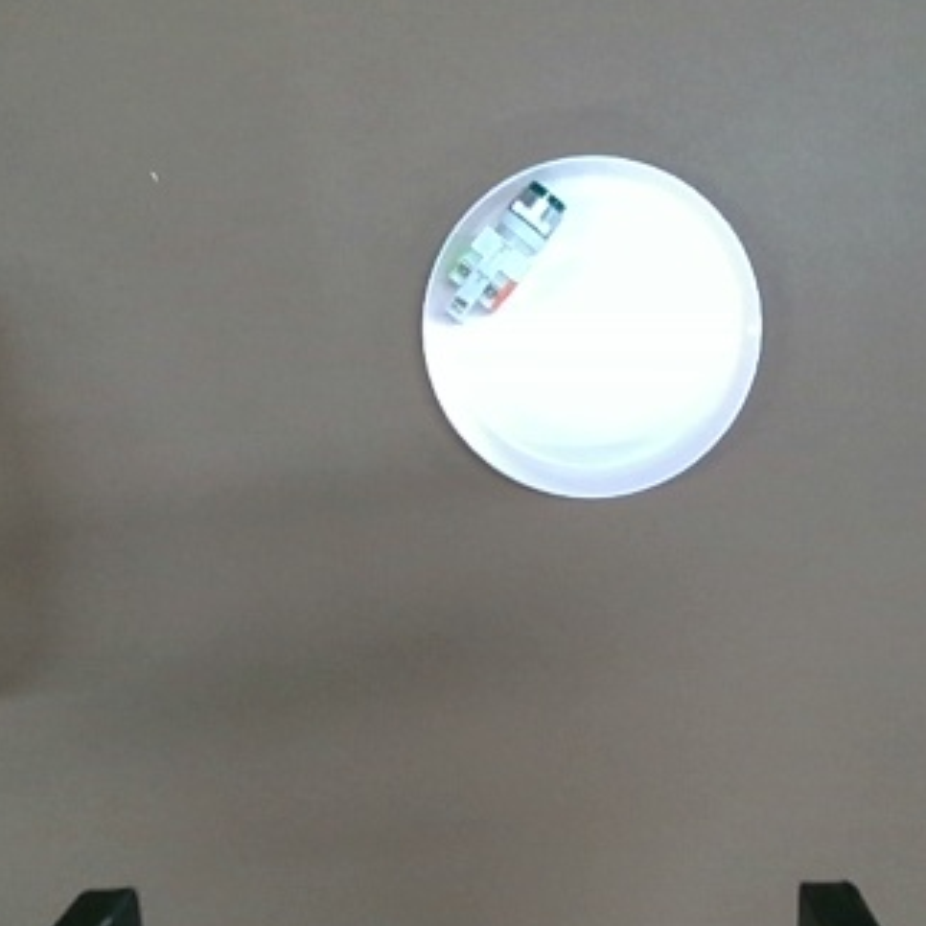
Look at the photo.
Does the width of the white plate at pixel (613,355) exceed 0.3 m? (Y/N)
N

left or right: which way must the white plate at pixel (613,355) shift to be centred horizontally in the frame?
left

